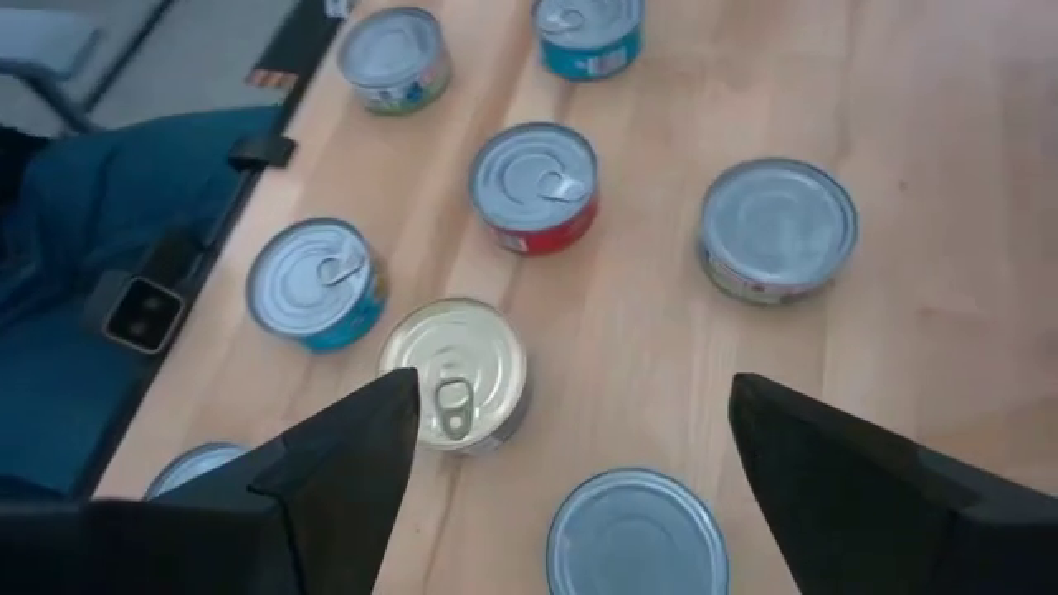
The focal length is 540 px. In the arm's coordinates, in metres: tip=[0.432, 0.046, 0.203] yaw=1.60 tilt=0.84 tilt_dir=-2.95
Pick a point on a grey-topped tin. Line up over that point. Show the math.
Grey-topped tin: at (637, 533)
Going straight down, the gripper lands at: (618, 496)
Offset right in the image ≈ 0.008 m
Offset up in the image ≈ -0.016 m
Image right, in the arm's axes = (cos(yaw), sin(yaw)) = (cos(1.60), sin(1.60)) = (-0.029, 1.000)
Image up, in the arm's axes = (-sin(yaw), cos(yaw)) = (-1.000, -0.029)
Move = offset right × image right + offset up × image up = 0.008 × (-0.029, 1.000) + (-0.016) × (-1.000, -0.029) = (0.016, 0.008) m
Goal = tip + move = (0.432, 0.046) + (0.016, 0.008) = (0.448, 0.054) m
Distance to move = √(0.016² + 0.008²) = 0.018 m
Lined up before moving (within 0.02 m)? 0.018 < 0.02, so yes
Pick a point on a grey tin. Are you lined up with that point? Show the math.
Grey tin: at (777, 223)
Going straight down, the gripper lands at: (618, 496)
Offset right in the image ≈ 0.100 m
Offset up in the image ≈ 0.145 m
Image right, in the arm's axes = (cos(yaw), sin(yaw)) = (cos(1.60), sin(1.60)) = (-0.029, 1.000)
Image up, in the arm's axes = (-sin(yaw), cos(yaw)) = (-1.000, -0.029)
Move = offset right × image right + offset up × image up = 0.100 × (-0.029, 1.000) + 0.145 × (-1.000, -0.029) = (-0.148, 0.096) m
Goal = tip + move = (0.432, 0.046) + (-0.148, 0.096) = (0.284, 0.142) m
Distance to move = √((-0.148)² + 0.096²) = 0.176 m
Lined up (within 0.02 m)? 0.176 ≥ 0.02, so no
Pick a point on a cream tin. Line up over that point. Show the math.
Cream tin: at (450, 372)
Going straight down, the gripper lands at: (618, 496)
Offset right in the image ≈ -0.085 m
Offset up in the image ≈ 0.064 m
Image right, in the arm's axes = (cos(yaw), sin(yaw)) = (cos(1.60), sin(1.60)) = (-0.029, 1.000)
Image up, in the arm's axes = (-sin(yaw), cos(yaw)) = (-1.000, -0.029)
Move = offset right × image right + offset up × image up = -0.085 × (-0.029, 1.000) + 0.064 × (-1.000, -0.029) = (-0.062, -0.087) m
Goal = tip + move = (0.432, 0.046) + (-0.062, -0.087) = (0.370, -0.041) m
Distance to move = √((-0.062)² + (-0.087)²) = 0.107 m
Lined up before moving (within 0.02 m)? 0.107 ≥ 0.02, so no
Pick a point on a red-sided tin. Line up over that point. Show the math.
Red-sided tin: at (533, 184)
Going straight down, the gripper lands at: (618, 496)
Offset right in the image ≈ -0.042 m
Offset up in the image ≈ 0.188 m
Image right, in the arm's axes = (cos(yaw), sin(yaw)) = (cos(1.60), sin(1.60)) = (-0.029, 1.000)
Image up, in the arm's axes = (-sin(yaw), cos(yaw)) = (-1.000, -0.029)
Move = offset right × image right + offset up × image up = -0.042 × (-0.029, 1.000) + 0.188 × (-1.000, -0.029) = (-0.187, -0.047) m
Goal = tip + move = (0.432, 0.046) + (-0.187, -0.047) = (0.245, -0.001) m
Distance to move = √((-0.187)² + (-0.047)²) = 0.193 m
Lined up before moving (within 0.02 m)? 0.193 ≥ 0.02, so no
